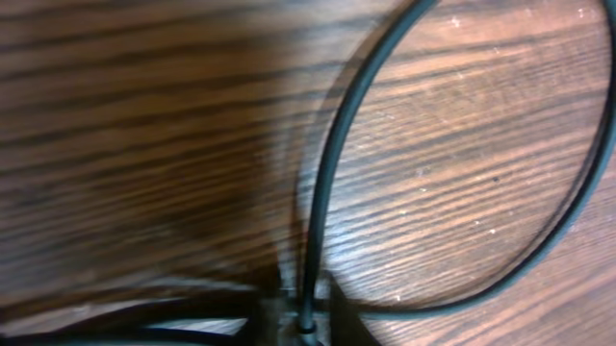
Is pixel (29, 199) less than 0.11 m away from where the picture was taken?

Yes

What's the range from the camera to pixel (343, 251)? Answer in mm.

I'd say 99 mm.

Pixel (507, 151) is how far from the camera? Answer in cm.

Around 10.1 cm.

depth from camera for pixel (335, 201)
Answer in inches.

Pixel (335, 201) sits about 3.6 in away.

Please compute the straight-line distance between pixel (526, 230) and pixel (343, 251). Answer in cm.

About 7.7 cm apart.

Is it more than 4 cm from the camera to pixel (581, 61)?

Yes

